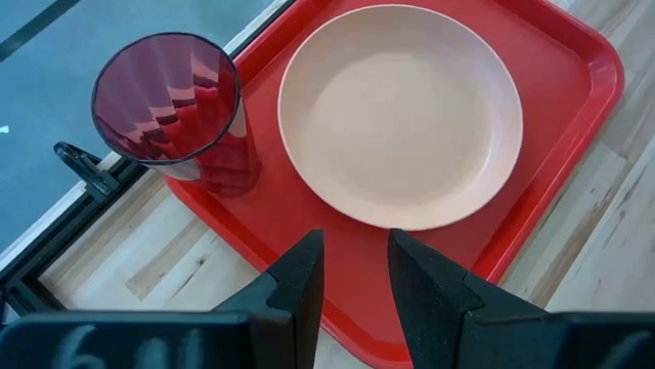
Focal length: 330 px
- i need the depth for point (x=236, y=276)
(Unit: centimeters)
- 32.9cm
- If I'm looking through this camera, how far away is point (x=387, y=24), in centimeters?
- 37.5cm
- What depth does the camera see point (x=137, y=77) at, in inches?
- 8.8in
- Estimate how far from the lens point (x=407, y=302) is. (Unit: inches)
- 3.4in
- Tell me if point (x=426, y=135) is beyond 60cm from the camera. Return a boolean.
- false
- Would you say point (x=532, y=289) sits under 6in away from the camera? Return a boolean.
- false
